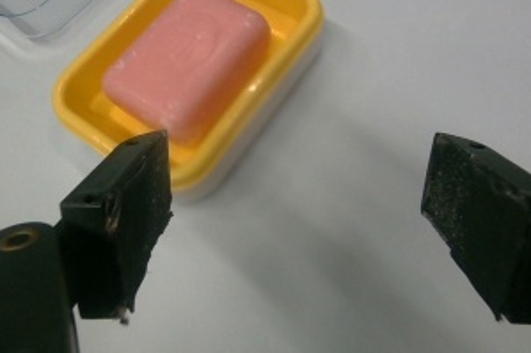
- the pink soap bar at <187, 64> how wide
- Close to 7.5 centimeters.
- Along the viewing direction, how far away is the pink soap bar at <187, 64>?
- Close to 18.0 centimeters.
